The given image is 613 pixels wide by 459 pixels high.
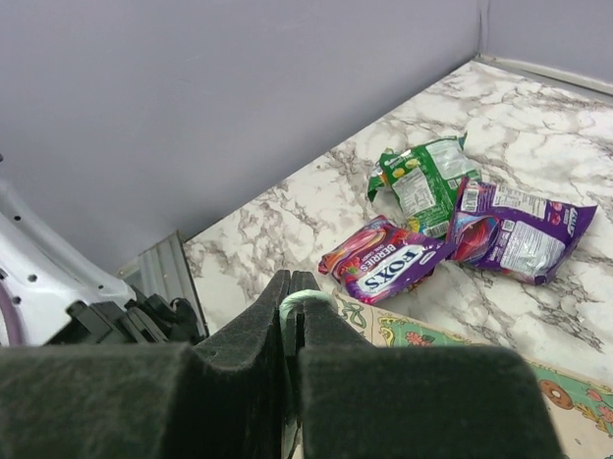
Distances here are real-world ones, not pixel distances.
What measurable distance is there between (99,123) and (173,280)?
0.289m

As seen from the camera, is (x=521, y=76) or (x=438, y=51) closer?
(x=521, y=76)

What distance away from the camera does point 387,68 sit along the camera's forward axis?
0.763 metres

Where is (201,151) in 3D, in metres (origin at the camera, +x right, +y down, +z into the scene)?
(-0.191, -0.143, 0.708)

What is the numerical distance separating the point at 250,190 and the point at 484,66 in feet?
1.750

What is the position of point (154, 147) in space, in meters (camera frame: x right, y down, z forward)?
(-0.264, -0.143, 0.672)

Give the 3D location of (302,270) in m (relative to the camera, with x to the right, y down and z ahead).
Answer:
(-0.007, 0.063, 0.597)

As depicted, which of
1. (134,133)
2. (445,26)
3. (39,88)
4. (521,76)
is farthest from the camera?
(445,26)

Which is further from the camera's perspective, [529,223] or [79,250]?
[79,250]

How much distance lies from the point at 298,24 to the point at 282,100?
0.427 ft

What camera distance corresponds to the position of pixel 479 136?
638 mm

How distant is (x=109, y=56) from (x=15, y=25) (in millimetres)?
111

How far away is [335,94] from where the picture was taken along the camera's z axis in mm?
749

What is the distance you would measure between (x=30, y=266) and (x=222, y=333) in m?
0.275

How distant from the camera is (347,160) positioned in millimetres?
733

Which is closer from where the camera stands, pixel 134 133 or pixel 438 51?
pixel 134 133

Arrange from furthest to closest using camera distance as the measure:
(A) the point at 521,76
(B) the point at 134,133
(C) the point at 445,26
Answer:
(C) the point at 445,26 → (A) the point at 521,76 → (B) the point at 134,133

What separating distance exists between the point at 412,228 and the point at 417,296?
0.317 ft

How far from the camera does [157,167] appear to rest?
27.31 inches

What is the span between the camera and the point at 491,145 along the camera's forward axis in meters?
0.614

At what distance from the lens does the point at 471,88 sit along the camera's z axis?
0.735 metres

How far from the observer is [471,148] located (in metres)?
0.628

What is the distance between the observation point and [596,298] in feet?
1.336
